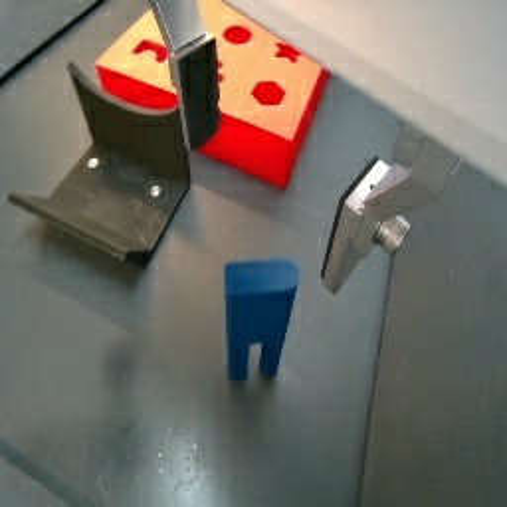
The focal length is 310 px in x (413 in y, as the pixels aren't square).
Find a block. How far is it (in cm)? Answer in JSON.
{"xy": [260, 294], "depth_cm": 15.9}
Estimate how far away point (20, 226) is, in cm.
29.5
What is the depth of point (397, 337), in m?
0.238
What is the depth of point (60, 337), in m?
0.248
